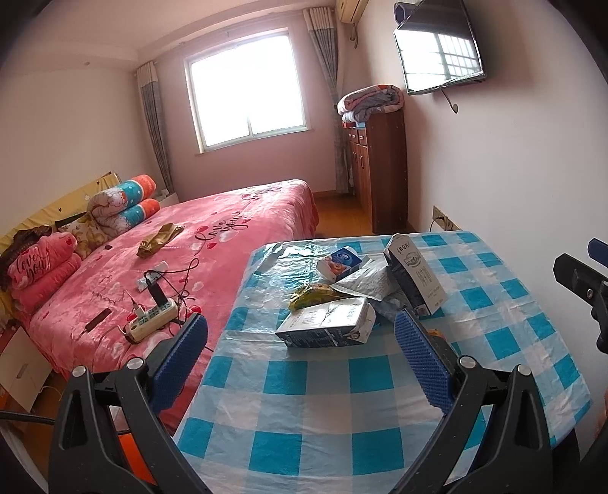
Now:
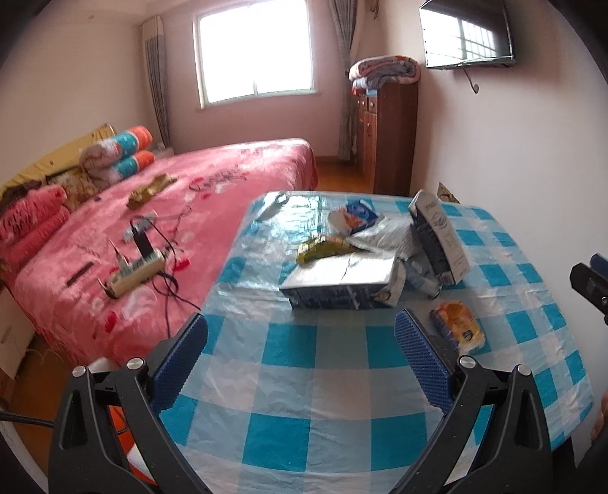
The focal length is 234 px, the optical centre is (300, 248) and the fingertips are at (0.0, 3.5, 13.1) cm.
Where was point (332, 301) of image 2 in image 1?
[316, 341]
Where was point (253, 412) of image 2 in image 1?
[257, 430]
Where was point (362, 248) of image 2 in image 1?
[345, 292]
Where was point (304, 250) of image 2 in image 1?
[294, 299]
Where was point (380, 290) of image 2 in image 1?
[350, 331]
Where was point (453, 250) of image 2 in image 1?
[428, 284]
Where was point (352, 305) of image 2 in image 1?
[332, 343]
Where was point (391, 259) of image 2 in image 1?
[361, 305]
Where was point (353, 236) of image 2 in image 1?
[337, 282]
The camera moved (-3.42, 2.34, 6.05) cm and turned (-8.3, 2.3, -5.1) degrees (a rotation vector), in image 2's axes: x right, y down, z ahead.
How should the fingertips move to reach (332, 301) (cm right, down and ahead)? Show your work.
In image 1: (316, 341)
Lens distortion: small
With the camera's turn undone = (316, 341) rotated by (8.3, -2.3, 5.1) degrees = (300, 304)
Disparity in x = 300 - 332 = -32 px
Pixels from centre = 300 - 300 = 0 px
Depth = (focal length * move right - pixels from centre * move ahead) / disparity = (234 * (-3.42) - 0 * 6.05) / (-32) = (-800.28 - 0) / (-32) = -800.28 / (-32) = 25.0 cm
Right of the camera: about 3.5 cm
Down from the camera: about 5.8 cm
Offset = (right, down, depth) - fingertips = (3.5, 5.8, 25.0) - (0.0, 3.5, 13.1) = (3.5, 2.3, 11.9) cm
Between the fingers? no
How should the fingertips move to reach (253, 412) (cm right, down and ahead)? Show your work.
In image 1: (257, 430)
Lens distortion: too large to triangulate
Depth by eye: about 18.0 cm
Right of the camera: about -4.5 cm
Down from the camera: about 15.7 cm
Offset = (right, down, depth) - fingertips = (-4.5, 15.7, 18.0) - (0.0, 3.5, 13.1) = (-4.5, 12.2, 4.9) cm
Between the fingers? no
